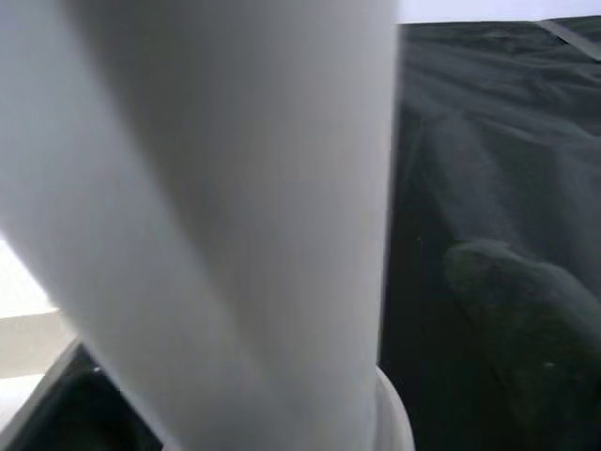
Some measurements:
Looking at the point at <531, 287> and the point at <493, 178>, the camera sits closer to the point at <531, 287>.
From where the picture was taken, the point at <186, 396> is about 3 in away.
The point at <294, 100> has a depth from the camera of 3 in.
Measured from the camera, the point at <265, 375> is 3 in away.
